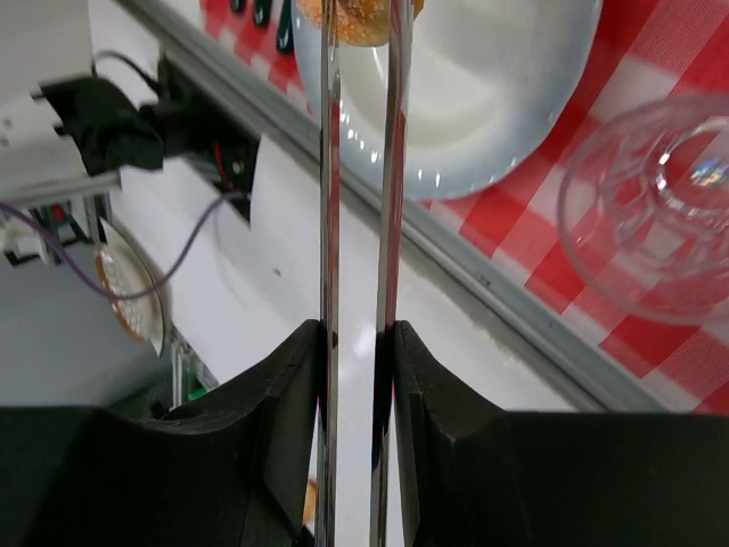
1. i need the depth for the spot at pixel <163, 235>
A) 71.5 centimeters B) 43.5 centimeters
A)
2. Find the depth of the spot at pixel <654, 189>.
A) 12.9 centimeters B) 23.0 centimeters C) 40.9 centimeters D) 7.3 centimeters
B)
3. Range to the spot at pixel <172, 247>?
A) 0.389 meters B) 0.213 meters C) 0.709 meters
C)
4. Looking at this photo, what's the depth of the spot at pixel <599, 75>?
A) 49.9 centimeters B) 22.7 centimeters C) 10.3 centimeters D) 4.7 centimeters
B)
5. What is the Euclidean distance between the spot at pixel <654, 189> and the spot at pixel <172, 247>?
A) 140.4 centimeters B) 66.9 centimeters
B)
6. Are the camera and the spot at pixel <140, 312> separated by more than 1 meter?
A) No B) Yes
A)
